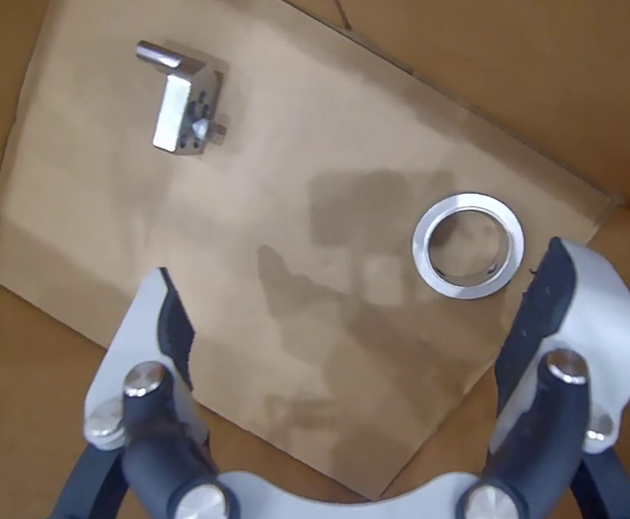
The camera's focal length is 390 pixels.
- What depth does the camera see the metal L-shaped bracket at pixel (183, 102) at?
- 16.9 cm.
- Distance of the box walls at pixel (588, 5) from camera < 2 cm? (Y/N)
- N.
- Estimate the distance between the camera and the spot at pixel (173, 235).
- 21.5 cm.
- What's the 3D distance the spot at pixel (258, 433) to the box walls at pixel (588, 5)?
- 25.1 cm.
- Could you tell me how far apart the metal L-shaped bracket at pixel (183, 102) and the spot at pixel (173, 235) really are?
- 7.4 cm.
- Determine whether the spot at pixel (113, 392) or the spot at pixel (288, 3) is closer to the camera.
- The spot at pixel (113, 392).
